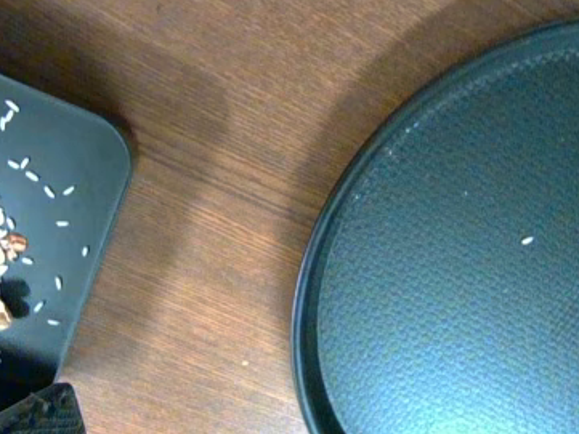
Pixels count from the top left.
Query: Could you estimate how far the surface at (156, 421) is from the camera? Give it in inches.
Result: 13.3 inches
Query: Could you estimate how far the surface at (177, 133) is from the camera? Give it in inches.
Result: 11.6 inches
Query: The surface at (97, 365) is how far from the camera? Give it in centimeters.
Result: 32.8 centimeters
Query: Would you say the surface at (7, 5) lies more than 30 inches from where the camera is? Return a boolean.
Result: False
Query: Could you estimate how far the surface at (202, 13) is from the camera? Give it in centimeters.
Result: 28.0 centimeters
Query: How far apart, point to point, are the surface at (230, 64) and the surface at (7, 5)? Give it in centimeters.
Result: 11.4 centimeters
